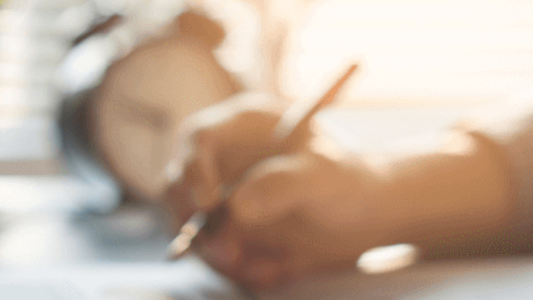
How far is the pen located at (287, 144) from me, looking through this camera? Tell me briefly.
The z-distance from the camera to the pen located at (287, 144) is 730 mm.

How far is pixel (428, 192) from me, looking through this camera? Tell me briefly.
The z-distance from the camera to pixel (428, 192) is 748 mm.

How far is pixel (299, 236) from me, looking through this camera? Tell me briefly.
The z-distance from the camera to pixel (299, 236) is 715 mm.

How far is pixel (352, 254) from me, looking through this camera? Tell me briefly.
The z-distance from the camera to pixel (352, 254) is 730 mm.

How far is pixel (384, 236) from me, looking through this camera? Tell me briefly.
The z-distance from the camera to pixel (384, 236) is 737 mm.

